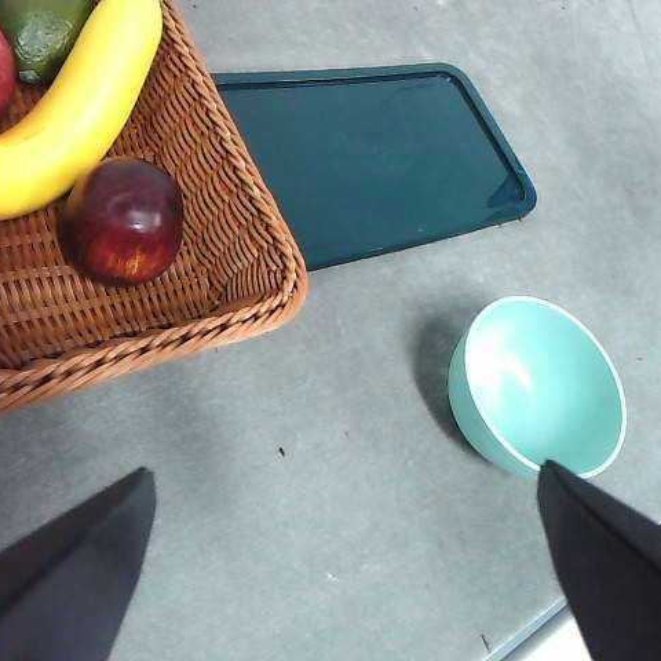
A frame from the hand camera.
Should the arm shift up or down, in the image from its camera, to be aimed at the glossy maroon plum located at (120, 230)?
Move the hand up.
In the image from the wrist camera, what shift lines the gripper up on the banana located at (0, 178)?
You'd go 16.9cm to the left and 3.4cm up.
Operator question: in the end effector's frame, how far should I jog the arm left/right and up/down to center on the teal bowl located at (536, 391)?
The in-plane displacement from the gripper axis to the teal bowl located at (536, 391) amounts to 13.4cm to the right and 12.8cm down.
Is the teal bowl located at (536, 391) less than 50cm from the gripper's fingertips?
Yes
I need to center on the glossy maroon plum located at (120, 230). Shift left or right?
Easy: left.
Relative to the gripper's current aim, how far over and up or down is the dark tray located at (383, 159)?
Needs 2.6cm to the right and 2.6cm up to point at the dark tray.
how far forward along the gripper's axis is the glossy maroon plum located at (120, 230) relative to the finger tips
Close to 19.8cm.
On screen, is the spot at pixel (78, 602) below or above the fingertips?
The spot at pixel (78, 602) appears below the fingertips in the frame.
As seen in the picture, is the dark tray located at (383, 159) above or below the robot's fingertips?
The dark tray located at (383, 159) appears above the robot's fingertips in the picture.
